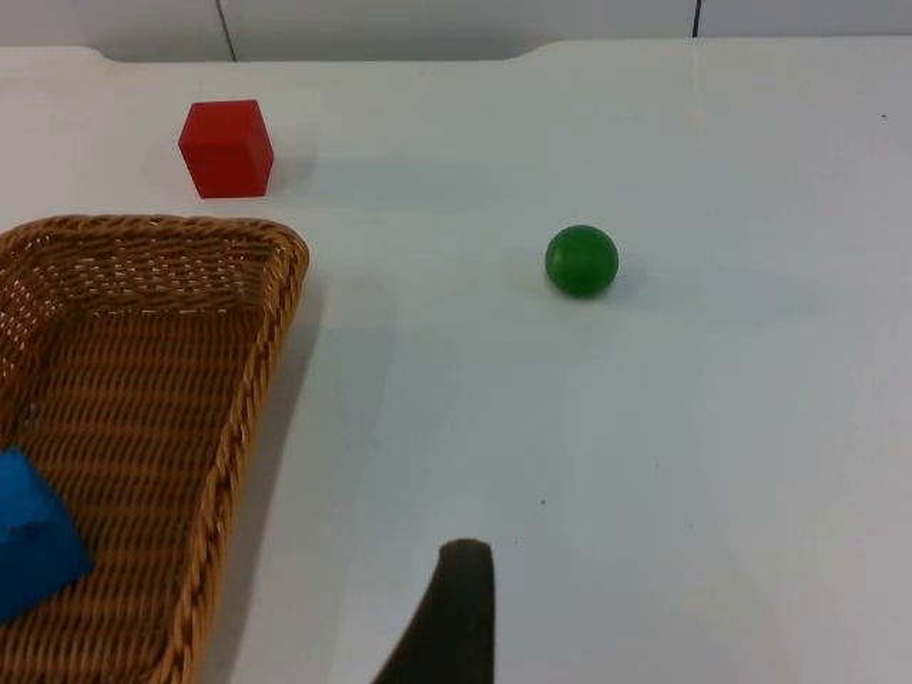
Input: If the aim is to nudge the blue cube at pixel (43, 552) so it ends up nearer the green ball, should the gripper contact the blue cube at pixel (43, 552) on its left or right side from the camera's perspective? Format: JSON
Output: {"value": "left"}
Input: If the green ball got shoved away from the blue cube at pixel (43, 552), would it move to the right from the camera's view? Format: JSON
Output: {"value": "yes"}
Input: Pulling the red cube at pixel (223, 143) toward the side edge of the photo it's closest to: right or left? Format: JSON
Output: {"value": "left"}
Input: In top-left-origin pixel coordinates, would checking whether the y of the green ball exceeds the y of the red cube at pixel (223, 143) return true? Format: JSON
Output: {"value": "yes"}
